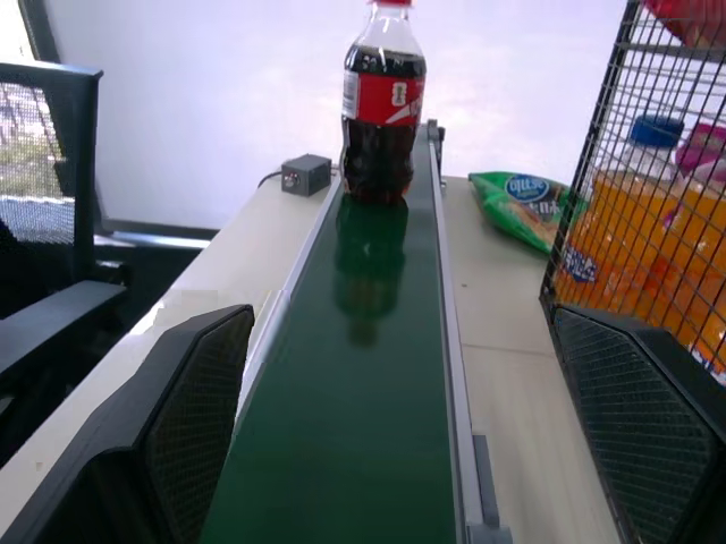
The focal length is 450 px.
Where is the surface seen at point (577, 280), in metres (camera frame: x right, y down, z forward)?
(0.162, 0.005, 0.336)

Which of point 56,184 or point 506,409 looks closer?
point 506,409

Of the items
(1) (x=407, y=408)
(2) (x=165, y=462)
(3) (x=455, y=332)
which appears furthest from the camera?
(3) (x=455, y=332)

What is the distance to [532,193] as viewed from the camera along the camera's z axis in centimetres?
55.7

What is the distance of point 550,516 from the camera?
22.3 cm

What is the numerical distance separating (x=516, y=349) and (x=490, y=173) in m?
0.328

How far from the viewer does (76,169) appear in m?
0.699

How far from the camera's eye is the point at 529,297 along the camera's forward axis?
391mm

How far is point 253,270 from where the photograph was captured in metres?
0.415

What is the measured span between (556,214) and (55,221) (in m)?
0.768

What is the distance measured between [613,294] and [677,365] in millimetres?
276

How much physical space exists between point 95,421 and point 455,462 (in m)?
0.124

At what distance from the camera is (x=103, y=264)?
73.2cm

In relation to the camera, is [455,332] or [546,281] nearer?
[455,332]

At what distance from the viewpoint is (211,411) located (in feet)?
0.252

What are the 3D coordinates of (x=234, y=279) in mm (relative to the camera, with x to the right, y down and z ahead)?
(-115, 5, 404)

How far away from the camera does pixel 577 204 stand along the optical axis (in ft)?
1.093

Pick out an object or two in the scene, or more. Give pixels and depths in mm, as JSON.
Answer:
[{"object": "cola bottle", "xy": [385, 102], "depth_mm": 320}]
